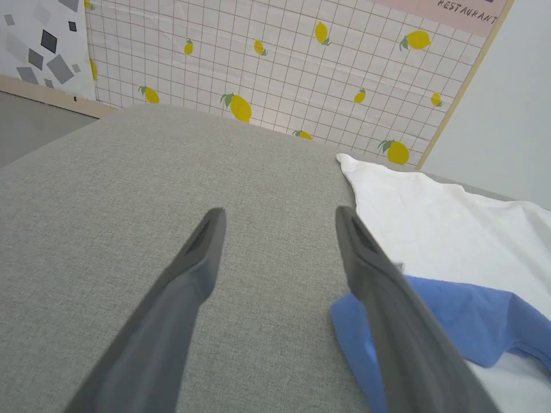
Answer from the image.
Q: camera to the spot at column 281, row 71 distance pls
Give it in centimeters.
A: 92.2
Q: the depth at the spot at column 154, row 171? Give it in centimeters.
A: 33.9
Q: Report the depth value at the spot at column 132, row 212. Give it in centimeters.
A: 27.9
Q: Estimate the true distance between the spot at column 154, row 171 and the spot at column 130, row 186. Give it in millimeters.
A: 38
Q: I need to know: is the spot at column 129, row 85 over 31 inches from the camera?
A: Yep.
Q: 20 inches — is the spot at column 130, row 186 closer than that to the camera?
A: Yep.
